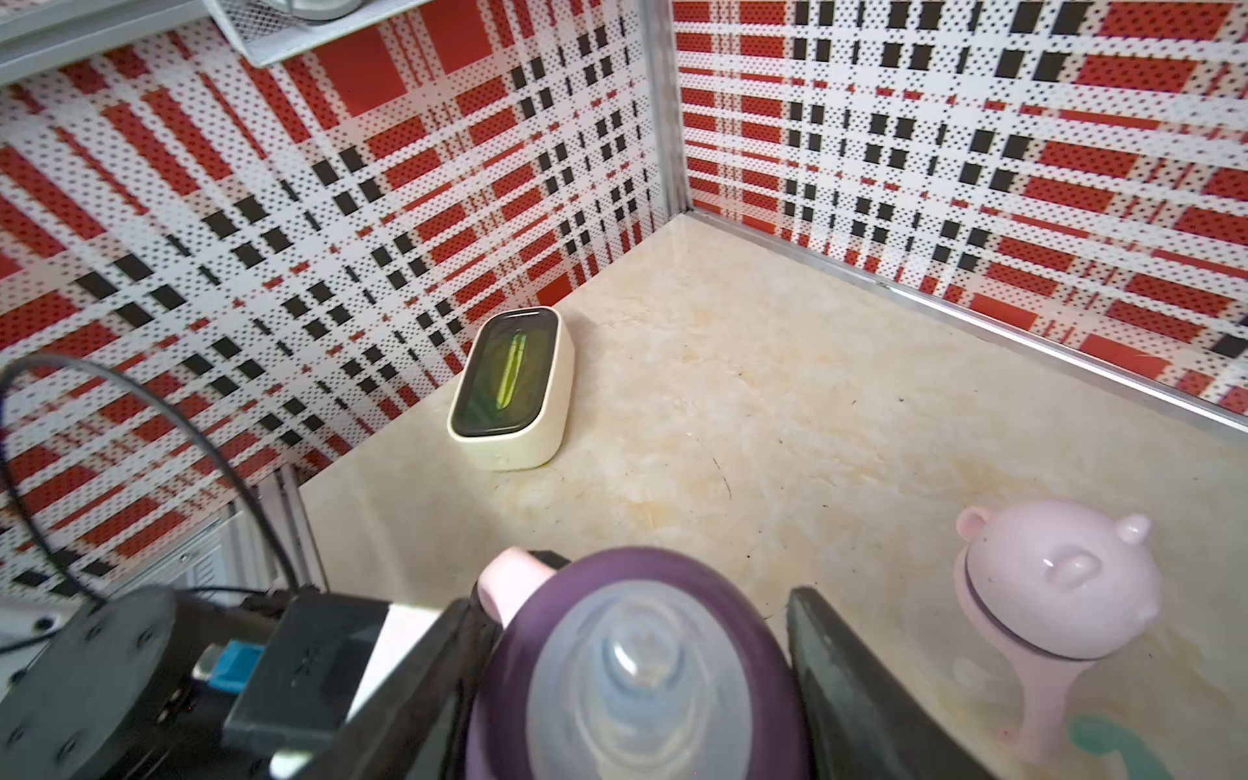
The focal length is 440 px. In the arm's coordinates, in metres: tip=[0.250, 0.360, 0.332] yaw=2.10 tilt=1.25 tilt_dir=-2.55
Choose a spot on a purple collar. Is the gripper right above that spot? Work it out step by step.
Purple collar: at (514, 649)
Going straight down, the gripper lands at: (631, 633)
Error right in the picture ≈ -0.017 m
Error up in the picture ≈ -0.007 m
Picture right, in the arm's axes = (cos(yaw), sin(yaw)) = (cos(2.10), sin(2.10)) = (-0.505, 0.863)
Picture up, in the arm's axes = (-sin(yaw), cos(yaw)) = (-0.863, -0.505)
Move = error right * picture right + error up * picture up = -0.017 * (-0.505, 0.863) + (-0.007) * (-0.863, -0.505) = (0.015, -0.011) m
Goal = tip + move = (0.250, 0.360) + (0.015, -0.011) = (0.265, 0.349) m
Length of the move = sqrt(0.015^2 + (-0.011)^2) = 0.019 m
Lined up (within 0.02 m)? 0.019 < 0.02, so yes
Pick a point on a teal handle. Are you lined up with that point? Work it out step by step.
Teal handle: at (1107, 743)
Going straight down, the gripper lands at: (631, 633)
Error right in the picture ≈ 0.210 m
Error up in the picture ≈ 0.007 m (as if seen from straight overhead; perspective puts the point's pixel below the landing spot)
Picture right, in the arm's axes = (cos(yaw), sin(yaw)) = (cos(2.10), sin(2.10)) = (-0.505, 0.863)
Picture up, in the arm's axes = (-sin(yaw), cos(yaw)) = (-0.863, -0.505)
Move = error right * picture right + error up * picture up = 0.210 * (-0.505, 0.863) + 0.007 * (-0.863, -0.505) = (-0.112, 0.178) m
Goal = tip + move = (0.250, 0.360) + (-0.112, 0.178) = (0.138, 0.538) m
Length of the move = sqrt((-0.112)^2 + 0.178^2) = 0.210 m
Lined up (within 0.02 m)? 0.210 >= 0.02, so no
